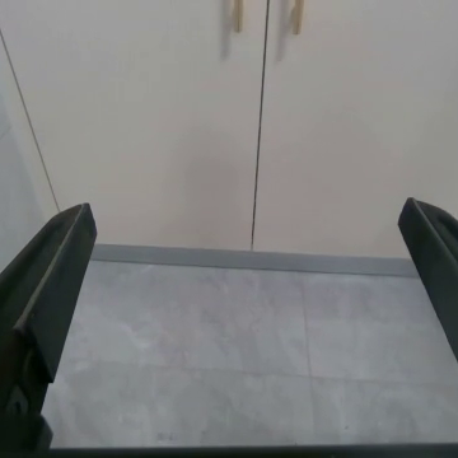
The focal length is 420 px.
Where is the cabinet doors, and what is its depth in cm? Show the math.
Position in the image: (131, 115)
Opposite edges: (33, 124), (257, 124)
Size in pixels = 257 − 33 = 224 px
Real size ≈ 38.6 cm
Depth = focal length × real size / size in pixels = 420 × 38.6 / 224 = 72.4 cm
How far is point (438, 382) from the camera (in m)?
0.787
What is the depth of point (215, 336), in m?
0.873
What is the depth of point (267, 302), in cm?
94.1
